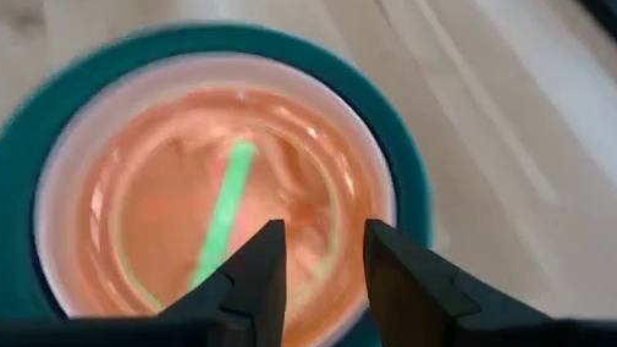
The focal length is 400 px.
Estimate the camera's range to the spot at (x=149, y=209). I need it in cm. 20.6 centimetres
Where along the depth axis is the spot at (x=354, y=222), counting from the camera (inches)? 8.1 inches
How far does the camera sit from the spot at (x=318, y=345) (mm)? 175 millimetres
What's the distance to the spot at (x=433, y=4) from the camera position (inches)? 14.7 inches
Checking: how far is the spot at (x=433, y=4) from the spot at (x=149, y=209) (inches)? 12.3 inches
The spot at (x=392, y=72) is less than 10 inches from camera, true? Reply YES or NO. NO
